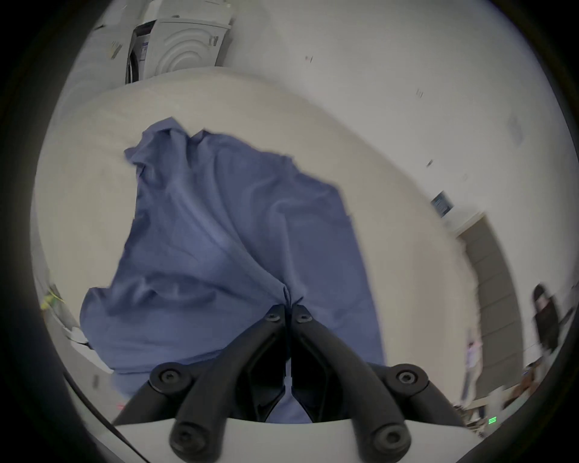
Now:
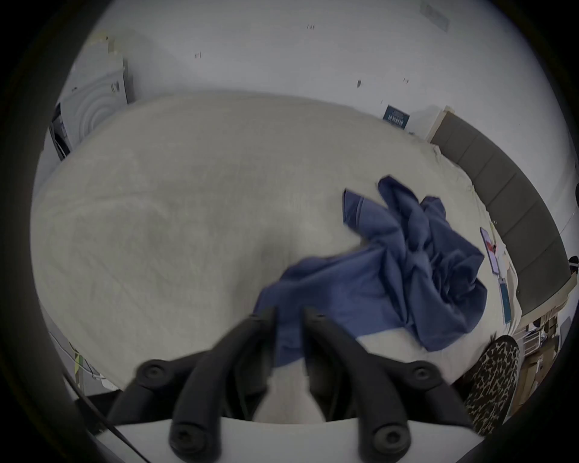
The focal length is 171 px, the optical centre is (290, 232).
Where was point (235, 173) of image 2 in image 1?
[371, 247]
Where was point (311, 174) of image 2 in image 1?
[407, 265]
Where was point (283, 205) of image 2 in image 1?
[396, 290]
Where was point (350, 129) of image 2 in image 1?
[418, 217]
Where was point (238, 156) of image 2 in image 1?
[368, 226]
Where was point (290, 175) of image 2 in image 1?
[398, 262]
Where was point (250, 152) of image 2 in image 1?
[375, 225]
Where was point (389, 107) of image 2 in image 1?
[442, 193]
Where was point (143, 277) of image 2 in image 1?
hidden
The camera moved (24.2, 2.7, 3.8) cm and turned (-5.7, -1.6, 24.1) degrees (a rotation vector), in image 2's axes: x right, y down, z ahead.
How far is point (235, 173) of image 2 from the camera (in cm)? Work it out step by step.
Match in image 1: (371, 247)
Lens distortion: too large to triangulate
Estimated depth ≈ 25.6 cm
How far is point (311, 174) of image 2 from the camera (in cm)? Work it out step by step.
Match in image 1: (407, 265)
Lens distortion: too large to triangulate
Estimated depth ≈ 28.5 cm
